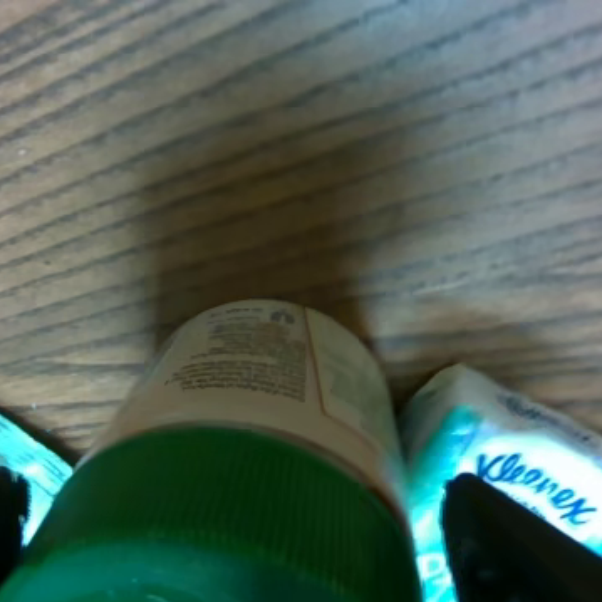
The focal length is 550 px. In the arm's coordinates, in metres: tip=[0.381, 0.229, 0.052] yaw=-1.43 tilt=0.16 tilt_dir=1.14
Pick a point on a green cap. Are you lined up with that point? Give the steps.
Green cap: at (205, 517)
Going straight down, the gripper lands at: (275, 356)
Offset right in the picture ≈ -0.003 m
Offset up in the picture ≈ 0.017 m (as if seen from straight overhead; perspective puts the point's pixel below the landing spot)
Picture right, in the arm's axes = (cos(yaw), sin(yaw)) = (cos(-1.43), sin(-1.43)) = (0.140, -0.990)
Picture up, in the arm's axes = (-sin(yaw), cos(yaw)) = (0.990, 0.140)
Move = offset right · picture right + offset up · picture up = -0.003 · (0.140, -0.990) + 0.017 · (0.990, 0.140) = (0.016, 0.005) m
Goal = tip + move = (0.381, 0.229) + (0.016, 0.005) = (0.397, 0.234) m
Distance to move = √(0.016² + 0.005²) = 0.017 m
Lined up (within 0.02 m)? 0.017 < 0.02, so yes
